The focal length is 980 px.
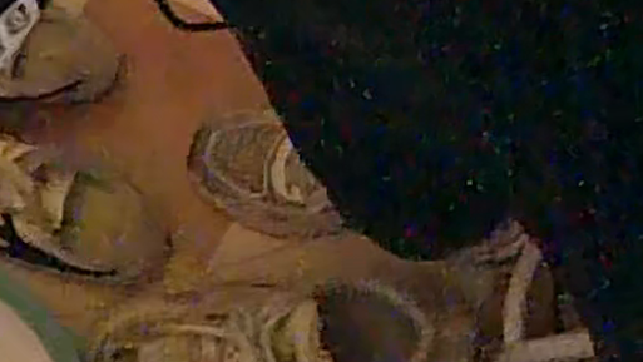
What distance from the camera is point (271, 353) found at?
2.219 ft

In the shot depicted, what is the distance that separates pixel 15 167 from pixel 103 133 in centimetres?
7.5

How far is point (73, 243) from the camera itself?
2.538 feet

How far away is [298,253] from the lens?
816 mm

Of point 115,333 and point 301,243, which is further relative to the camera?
point 301,243

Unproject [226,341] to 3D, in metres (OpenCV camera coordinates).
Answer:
(-0.070, 0.117, 0.715)

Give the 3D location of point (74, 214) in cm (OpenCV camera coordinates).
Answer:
(-19.8, 2.7, 77.5)

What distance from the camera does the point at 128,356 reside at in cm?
72.3

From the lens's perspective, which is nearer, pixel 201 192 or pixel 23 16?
pixel 23 16

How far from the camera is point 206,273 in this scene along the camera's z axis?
800 mm

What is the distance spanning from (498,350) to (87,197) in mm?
338

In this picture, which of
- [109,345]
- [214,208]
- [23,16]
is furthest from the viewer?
[214,208]

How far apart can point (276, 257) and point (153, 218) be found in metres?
0.107

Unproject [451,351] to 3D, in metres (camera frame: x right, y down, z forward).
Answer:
(0.093, 0.123, 0.721)

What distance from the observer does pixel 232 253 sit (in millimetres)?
809

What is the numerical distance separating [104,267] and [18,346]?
9.1 centimetres

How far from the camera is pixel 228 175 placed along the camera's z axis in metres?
0.785

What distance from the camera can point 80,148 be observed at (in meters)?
0.776

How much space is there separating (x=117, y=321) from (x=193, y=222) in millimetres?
114

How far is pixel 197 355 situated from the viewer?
0.718 m

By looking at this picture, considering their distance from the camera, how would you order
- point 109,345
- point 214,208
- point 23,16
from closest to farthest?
point 23,16 → point 109,345 → point 214,208

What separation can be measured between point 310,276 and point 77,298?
0.191 meters

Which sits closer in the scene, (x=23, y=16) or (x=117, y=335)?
(x=23, y=16)
